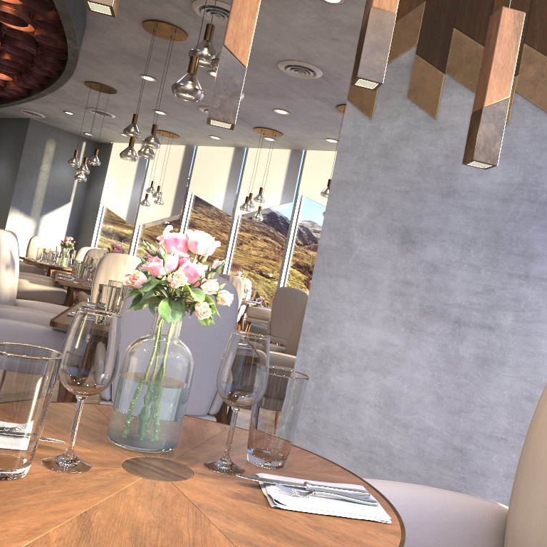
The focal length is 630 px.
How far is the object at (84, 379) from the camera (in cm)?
99.7
